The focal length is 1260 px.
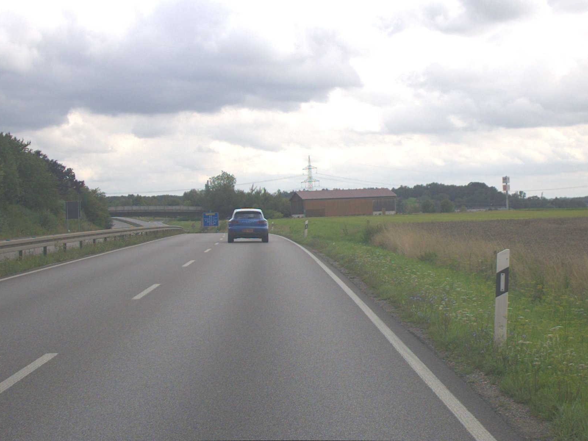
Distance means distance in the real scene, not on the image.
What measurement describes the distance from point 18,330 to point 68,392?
5.35m

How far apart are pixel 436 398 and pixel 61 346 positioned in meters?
5.08

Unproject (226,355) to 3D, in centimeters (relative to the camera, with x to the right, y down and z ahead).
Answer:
(-67, 135, 1262)

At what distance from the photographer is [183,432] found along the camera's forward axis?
8494mm

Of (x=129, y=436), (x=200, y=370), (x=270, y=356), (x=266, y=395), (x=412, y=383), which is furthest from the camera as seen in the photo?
(x=270, y=356)

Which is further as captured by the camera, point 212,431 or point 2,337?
point 2,337

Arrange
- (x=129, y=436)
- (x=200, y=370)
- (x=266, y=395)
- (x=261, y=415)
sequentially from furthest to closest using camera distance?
(x=200, y=370)
(x=266, y=395)
(x=261, y=415)
(x=129, y=436)

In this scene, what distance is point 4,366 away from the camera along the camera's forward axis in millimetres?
11915

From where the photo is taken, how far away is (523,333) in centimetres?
1284

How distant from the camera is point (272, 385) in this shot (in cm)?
1065

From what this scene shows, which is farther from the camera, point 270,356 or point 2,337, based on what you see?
point 2,337

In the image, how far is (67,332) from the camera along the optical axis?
15024mm

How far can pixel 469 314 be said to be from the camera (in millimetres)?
16539

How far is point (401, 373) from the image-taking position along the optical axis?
11.3m

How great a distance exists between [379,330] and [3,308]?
6.46 meters

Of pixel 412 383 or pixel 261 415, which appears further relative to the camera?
pixel 412 383

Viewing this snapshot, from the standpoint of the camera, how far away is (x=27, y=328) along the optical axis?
51.2 feet

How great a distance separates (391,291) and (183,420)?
12.8 m

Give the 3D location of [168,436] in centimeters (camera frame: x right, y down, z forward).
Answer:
(-84, 143, 836)

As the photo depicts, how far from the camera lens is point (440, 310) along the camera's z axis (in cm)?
1678

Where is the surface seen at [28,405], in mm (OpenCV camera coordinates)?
(-2001, 1391, 9504)

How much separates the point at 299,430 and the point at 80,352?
4.93 m

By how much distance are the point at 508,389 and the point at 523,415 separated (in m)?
0.98
